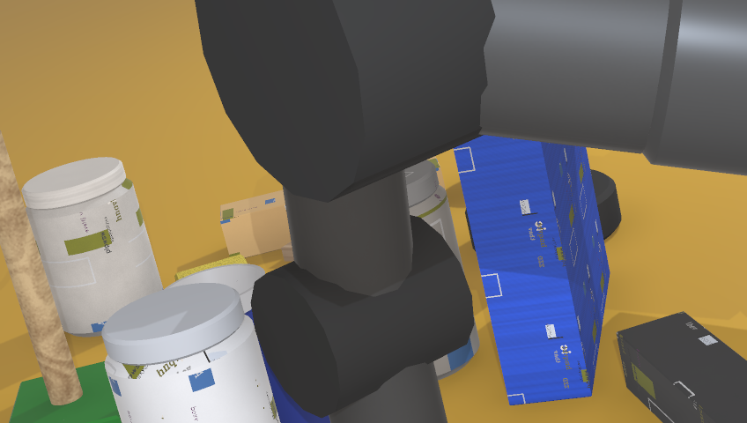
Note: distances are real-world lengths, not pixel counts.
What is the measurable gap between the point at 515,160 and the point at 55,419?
0.382m

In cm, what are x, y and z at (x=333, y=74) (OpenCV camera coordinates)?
(-1.0, -3.4, 39.3)

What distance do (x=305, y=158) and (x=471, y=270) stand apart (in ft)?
2.584

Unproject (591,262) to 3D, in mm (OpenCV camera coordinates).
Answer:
(145, 34, 1043)

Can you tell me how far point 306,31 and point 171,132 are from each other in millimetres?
1458

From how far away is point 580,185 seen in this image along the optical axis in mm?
1047

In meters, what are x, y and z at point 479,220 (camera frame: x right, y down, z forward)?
(0.063, 0.005, 0.930)

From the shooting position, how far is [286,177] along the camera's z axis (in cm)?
43.3

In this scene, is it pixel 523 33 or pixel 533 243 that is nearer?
pixel 523 33

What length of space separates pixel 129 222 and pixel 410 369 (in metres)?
0.486

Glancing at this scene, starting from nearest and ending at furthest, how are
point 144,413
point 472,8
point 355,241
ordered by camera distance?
point 472,8
point 355,241
point 144,413

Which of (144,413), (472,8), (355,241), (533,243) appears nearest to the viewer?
(472,8)

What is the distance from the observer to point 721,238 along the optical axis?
1.149 metres

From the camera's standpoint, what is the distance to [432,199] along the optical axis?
3.293 feet

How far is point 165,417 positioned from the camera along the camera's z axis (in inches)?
32.98

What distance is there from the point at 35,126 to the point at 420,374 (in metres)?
1.321

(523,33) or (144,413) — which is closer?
(523,33)

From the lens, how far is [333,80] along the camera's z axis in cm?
39.4

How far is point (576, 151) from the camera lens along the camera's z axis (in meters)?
1.051

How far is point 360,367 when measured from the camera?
0.779m

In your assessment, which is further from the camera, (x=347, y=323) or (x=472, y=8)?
(x=347, y=323)

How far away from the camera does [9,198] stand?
1048 millimetres

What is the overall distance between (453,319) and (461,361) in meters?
0.224
